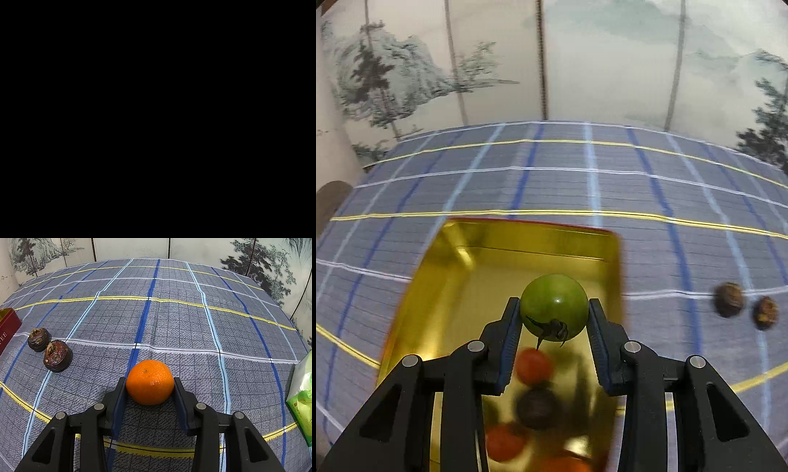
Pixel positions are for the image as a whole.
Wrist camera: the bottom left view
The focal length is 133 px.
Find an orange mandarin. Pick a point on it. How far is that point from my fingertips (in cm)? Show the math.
Where the fingertips would meet: at (149, 383), depth ≈ 12.9 cm
Orange mandarin: at (150, 381), depth ≈ 9.4 cm
Forward = object depth - fingertip depth = 9.4 - 12.9 = -3.5 cm
Right of the fingertips ≈ 0.0 cm
Down from the fingertips ≈ -1.2 cm
Straight-line distance = √(forward² + right² + down²) = √((-3.5)² + 0.0² + (-1.2)²) = 3.7 cm
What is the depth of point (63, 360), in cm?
13.0
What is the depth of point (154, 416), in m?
0.106
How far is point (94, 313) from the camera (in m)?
0.204
